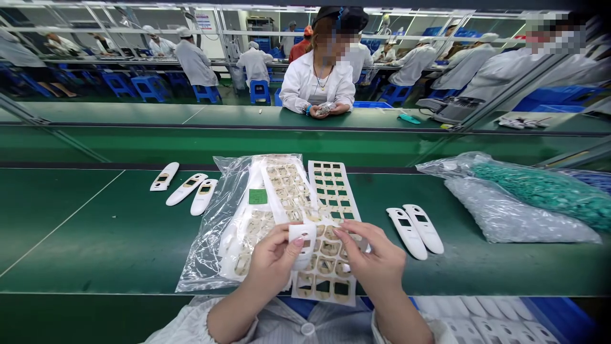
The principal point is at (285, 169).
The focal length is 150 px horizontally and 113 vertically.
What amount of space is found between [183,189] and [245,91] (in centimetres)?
387.6

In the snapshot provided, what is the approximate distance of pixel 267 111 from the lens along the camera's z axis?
3.327 feet

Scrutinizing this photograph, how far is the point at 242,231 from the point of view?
1.037ft

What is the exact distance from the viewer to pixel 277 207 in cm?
35.5

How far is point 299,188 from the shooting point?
16.02 inches

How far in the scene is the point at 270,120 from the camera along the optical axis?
103.4cm

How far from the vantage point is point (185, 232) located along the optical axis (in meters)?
0.34

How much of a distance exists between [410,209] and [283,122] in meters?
0.92

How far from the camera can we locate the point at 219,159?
0.43 metres

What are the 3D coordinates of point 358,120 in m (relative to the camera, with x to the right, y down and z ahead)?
(0.433, -0.387, 0.883)

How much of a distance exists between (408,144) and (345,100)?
3.251 ft

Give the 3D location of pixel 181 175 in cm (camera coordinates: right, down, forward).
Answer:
(-32.2, 2.5, 46.4)

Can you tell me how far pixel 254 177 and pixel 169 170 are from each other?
0.28 m

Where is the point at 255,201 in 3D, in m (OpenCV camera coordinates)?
(-0.073, 0.104, 0.362)

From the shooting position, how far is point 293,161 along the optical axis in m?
0.49

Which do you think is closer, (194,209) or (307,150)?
(194,209)

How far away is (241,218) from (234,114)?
947 mm

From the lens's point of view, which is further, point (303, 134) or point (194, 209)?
point (303, 134)

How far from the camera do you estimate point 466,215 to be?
388 millimetres

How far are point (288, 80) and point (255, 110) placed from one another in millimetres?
302
